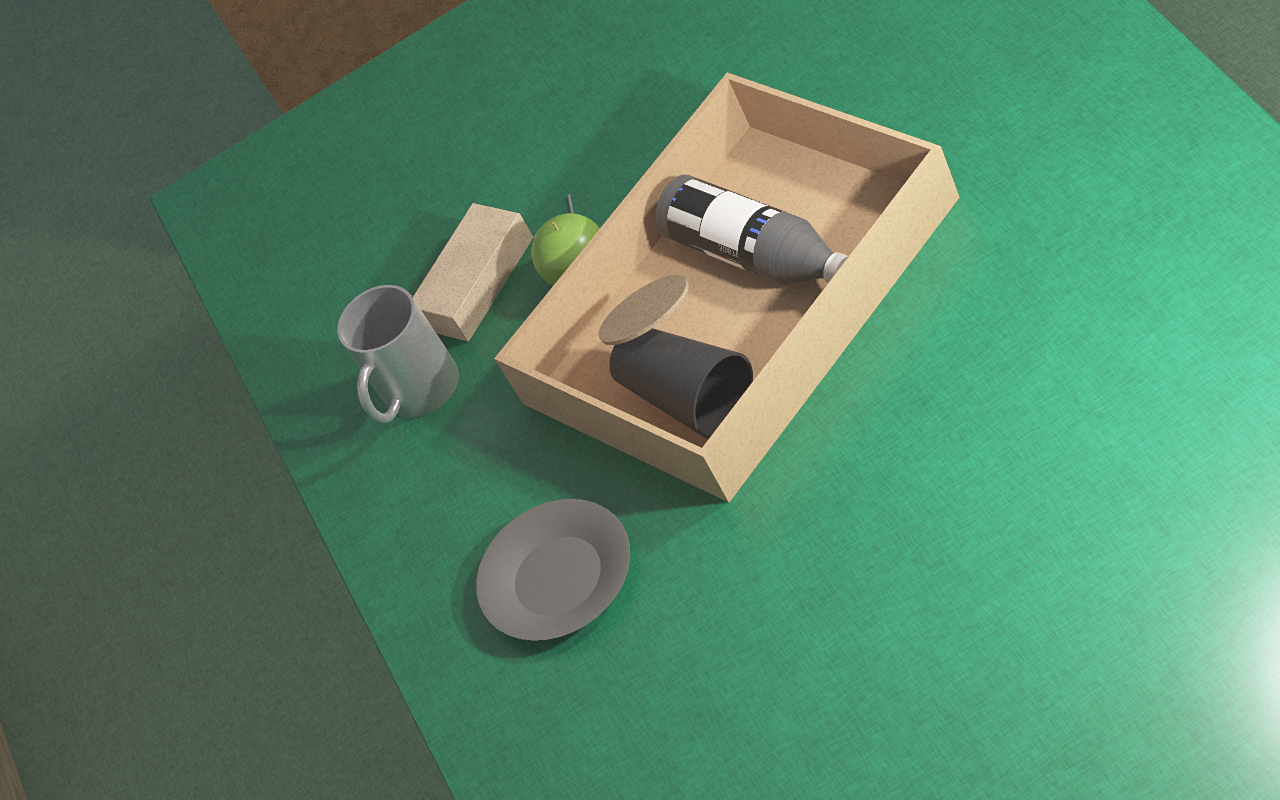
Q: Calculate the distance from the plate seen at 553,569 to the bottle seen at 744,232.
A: ~37 cm
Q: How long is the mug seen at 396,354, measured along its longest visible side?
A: ~13 cm
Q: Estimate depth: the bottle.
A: ~230 cm
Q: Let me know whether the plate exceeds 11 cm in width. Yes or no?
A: yes
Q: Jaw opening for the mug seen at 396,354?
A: ~9 cm
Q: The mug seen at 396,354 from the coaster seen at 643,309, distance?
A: ~24 cm
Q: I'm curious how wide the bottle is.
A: ~6 cm
